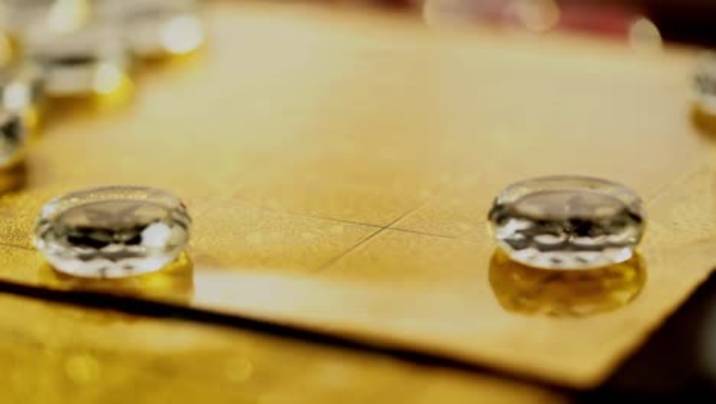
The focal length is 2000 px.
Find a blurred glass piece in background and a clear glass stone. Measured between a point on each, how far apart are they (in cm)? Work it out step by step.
Blurred glass piece in background: at (78, 60), depth ≈ 34.4 cm
Clear glass stone: at (112, 231), depth ≈ 23.1 cm
Difference across the image ≈ 3.4 cm
Depth difference = 34.4 - 23.1 = 11.3 cm
Straight-line distance = √(difference across the image² + depth difference²) = √(3.4² + 11.3²) = 11.8 cm
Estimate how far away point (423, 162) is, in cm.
28.7
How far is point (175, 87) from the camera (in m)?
0.35
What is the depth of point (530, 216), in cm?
23.3
